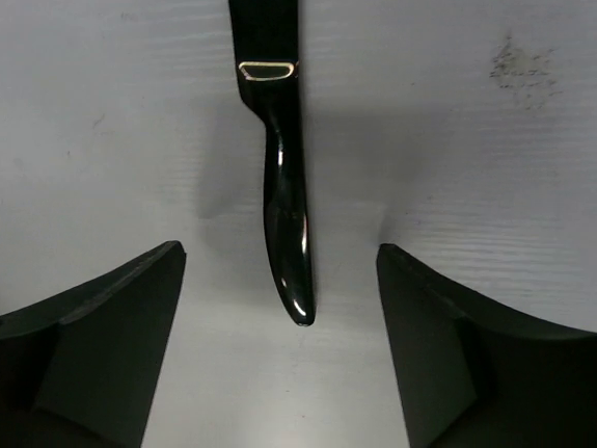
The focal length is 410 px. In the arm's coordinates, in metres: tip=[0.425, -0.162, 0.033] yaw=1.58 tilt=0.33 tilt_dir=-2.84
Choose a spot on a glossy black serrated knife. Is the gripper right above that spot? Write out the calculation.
Glossy black serrated knife: at (275, 147)
Going straight down, the gripper lands at: (280, 245)
Error right in the image ≈ -0.002 m
Error up in the image ≈ 0.039 m
Image right, in the arm's axes = (cos(yaw), sin(yaw)) = (cos(1.58), sin(1.58)) = (-0.009, 1.000)
Image up, in the arm's axes = (-sin(yaw), cos(yaw)) = (-1.000, -0.009)
Move = error right × image right + error up × image up = -0.002 × (-0.009, 1.000) + 0.039 × (-1.000, -0.009) = (-0.039, -0.002) m
Target = tip + move = (0.425, -0.162) + (-0.039, -0.002) = (0.386, -0.164) m
Distance to move = √((-0.039)² + (-0.002)²) = 0.039 m
Lined up (within 0.02 m)? 0.039 ≥ 0.02, so no
